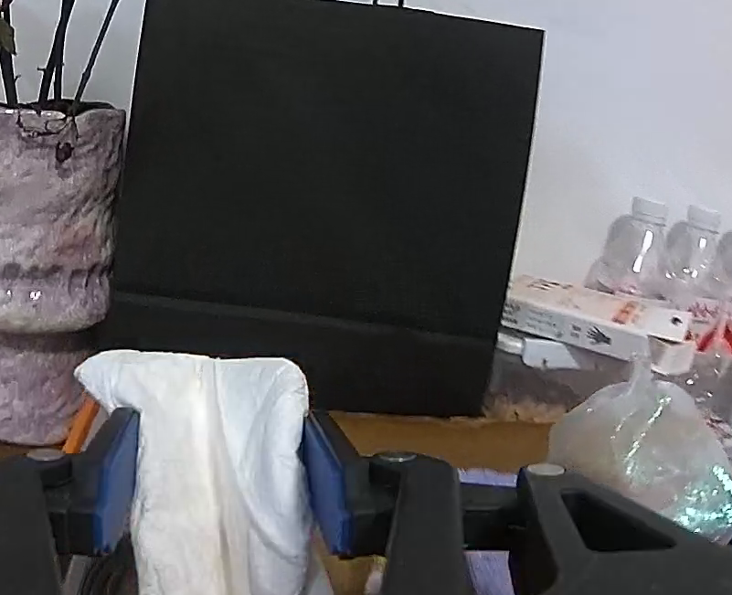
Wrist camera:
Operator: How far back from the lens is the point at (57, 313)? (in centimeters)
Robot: About 40.2 cm
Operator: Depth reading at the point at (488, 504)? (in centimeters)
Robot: About 10.4 cm
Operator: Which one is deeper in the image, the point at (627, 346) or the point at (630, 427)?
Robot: The point at (627, 346)
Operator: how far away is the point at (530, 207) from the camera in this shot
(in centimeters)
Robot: About 54.9 cm
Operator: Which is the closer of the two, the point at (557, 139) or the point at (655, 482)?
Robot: The point at (655, 482)
